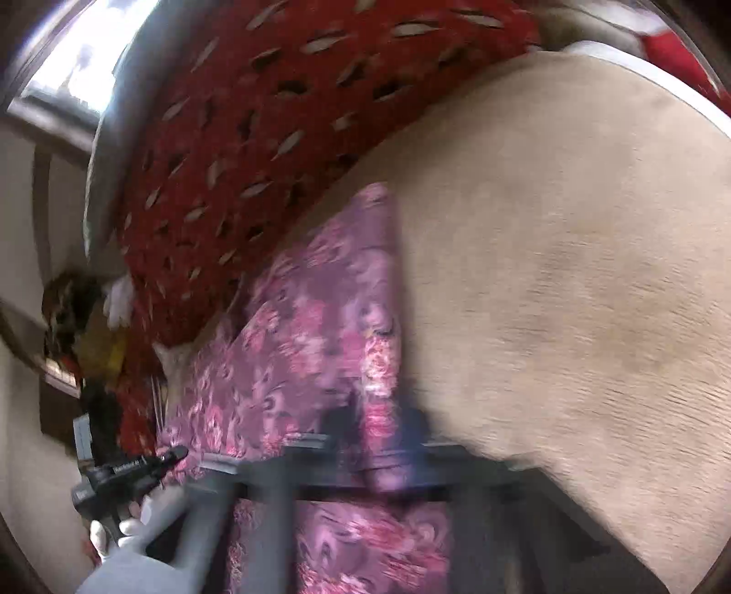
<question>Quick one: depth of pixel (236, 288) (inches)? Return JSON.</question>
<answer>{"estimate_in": 19}</answer>
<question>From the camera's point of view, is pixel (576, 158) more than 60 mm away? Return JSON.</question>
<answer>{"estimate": true}</answer>
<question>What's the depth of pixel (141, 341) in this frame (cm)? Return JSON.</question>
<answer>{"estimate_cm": 62}</answer>
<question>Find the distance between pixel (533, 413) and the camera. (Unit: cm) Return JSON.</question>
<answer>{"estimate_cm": 9}</answer>
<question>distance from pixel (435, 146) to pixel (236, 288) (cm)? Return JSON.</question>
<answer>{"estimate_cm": 43}</answer>
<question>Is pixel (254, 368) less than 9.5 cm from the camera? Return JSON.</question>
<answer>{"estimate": false}</answer>
